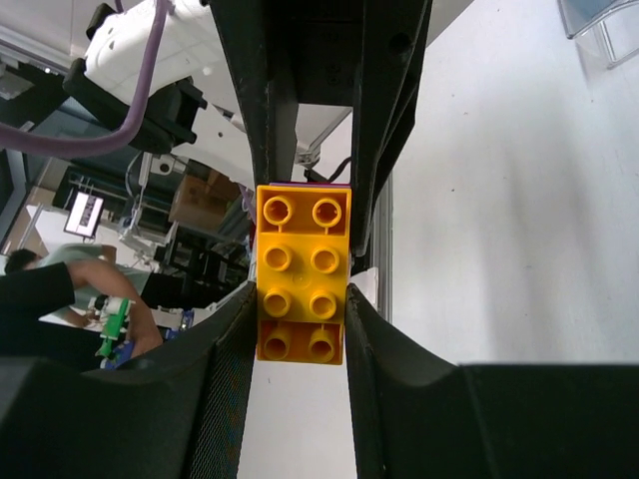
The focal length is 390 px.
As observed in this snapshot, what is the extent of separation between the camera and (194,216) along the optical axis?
14.307 feet

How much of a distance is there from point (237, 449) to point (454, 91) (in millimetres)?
593

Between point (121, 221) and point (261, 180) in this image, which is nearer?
point (261, 180)

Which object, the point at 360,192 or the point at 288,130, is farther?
the point at 288,130

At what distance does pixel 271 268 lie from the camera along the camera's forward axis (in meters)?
0.132

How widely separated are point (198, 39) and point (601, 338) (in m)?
0.390

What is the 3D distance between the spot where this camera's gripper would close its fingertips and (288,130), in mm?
76

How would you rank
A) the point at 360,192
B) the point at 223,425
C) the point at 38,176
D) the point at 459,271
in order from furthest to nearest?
the point at 38,176
the point at 459,271
the point at 360,192
the point at 223,425

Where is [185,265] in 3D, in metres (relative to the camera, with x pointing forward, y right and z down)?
(2.372, -0.817, 0.125)

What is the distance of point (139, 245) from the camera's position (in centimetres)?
296.2

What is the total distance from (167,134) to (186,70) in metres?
0.110

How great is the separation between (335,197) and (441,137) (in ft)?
1.607

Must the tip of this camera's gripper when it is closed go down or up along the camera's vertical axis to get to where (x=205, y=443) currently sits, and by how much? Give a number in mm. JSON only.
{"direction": "down", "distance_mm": 21}

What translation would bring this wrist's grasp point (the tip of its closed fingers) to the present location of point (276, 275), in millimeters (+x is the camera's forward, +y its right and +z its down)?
(-15, -9, -6)

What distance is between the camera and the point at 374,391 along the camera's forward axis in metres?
0.068

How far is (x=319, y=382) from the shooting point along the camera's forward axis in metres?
0.646

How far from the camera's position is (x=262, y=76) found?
0.476ft

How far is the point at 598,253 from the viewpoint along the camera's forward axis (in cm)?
33.1

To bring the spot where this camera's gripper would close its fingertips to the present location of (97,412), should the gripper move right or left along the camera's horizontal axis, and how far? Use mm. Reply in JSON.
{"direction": "left", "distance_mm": 18}

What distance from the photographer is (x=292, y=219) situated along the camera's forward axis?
134 millimetres

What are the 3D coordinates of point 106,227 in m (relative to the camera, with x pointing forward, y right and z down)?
(3.318, -1.824, -0.156)

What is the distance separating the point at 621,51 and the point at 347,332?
0.429m

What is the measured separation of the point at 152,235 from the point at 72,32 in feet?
8.820

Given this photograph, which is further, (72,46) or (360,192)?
(72,46)

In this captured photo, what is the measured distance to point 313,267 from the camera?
0.438 ft

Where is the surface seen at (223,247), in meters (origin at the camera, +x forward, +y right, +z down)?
(3.371, -0.832, 0.023)

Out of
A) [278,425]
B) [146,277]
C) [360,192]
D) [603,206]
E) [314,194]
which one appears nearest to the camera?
[314,194]
